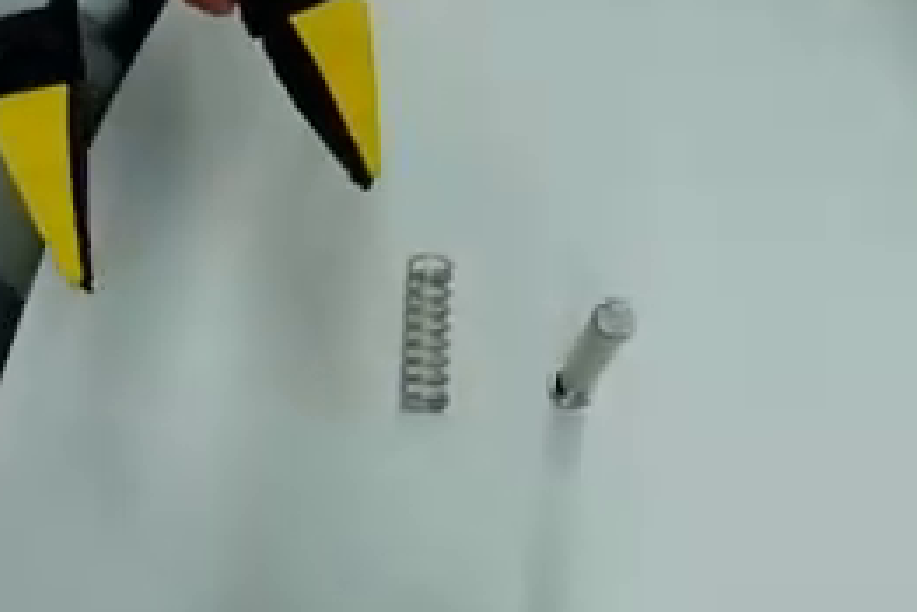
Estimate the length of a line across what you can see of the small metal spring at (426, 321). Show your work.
Actual size ≈ 5.3 cm
Edge pixels: (424, 411), (428, 257)
Size in the image = sqrt((428 - 424)^2 + (411 - 257)^2) = 154 px
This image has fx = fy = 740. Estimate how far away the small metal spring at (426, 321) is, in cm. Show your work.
Depth = focal length * actual size / size in the image = 740 * 5.3 / 154 = 25.5 cm
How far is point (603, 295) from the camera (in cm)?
26.6
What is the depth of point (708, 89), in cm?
31.1
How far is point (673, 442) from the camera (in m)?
0.252
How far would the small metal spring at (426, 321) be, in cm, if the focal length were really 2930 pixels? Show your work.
Depth = focal length * actual size / size in the image = 2930 * 5.3 / 154 = 100.8 cm
